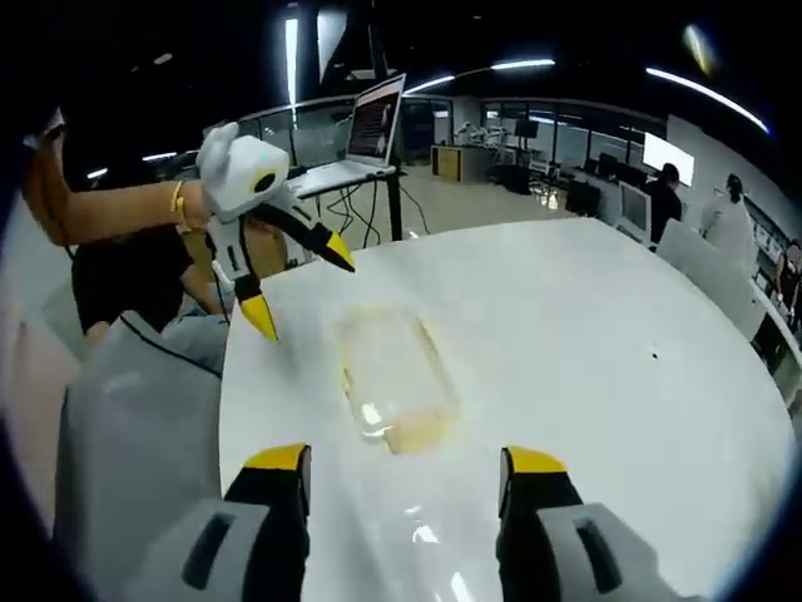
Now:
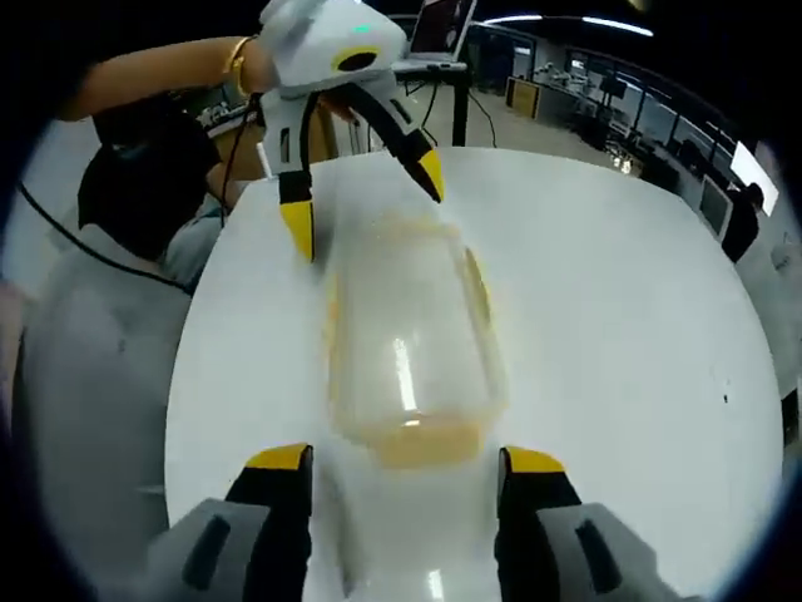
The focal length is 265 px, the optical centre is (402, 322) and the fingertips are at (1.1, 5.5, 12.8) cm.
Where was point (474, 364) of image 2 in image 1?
[437, 389]
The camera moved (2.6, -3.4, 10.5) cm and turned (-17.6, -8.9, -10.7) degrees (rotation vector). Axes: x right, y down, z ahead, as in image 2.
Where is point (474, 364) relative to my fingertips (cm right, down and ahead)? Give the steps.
In image 1: (437, 389)
Lens distortion: small
Corrected for the turn = (437, 389) rotated by (17.6, 8.9, 10.7) degrees = (473, 316)
Parallax in y = 316 - 364 = -48 px
Pixels from centre = 316 - 322 = -6 px
Depth = (focal length * move down - pixels from centre * move ahead) / parallax = (265 * (-3.4) - (-6) * 10.5) / (-48) = (-901 - (-63)) / (-48) = -838 / (-48) = 17.5 cm
Right of the camera ~ 4.9 cm
Down from the camera ~ 2.9 cm
Offset = (right, down, depth) - fingertips = (4.9, 2.9, 17.5) - (1.1, 5.5, 12.8) = (3.8, -2.6, 4.7) cm
Between the fingers? no
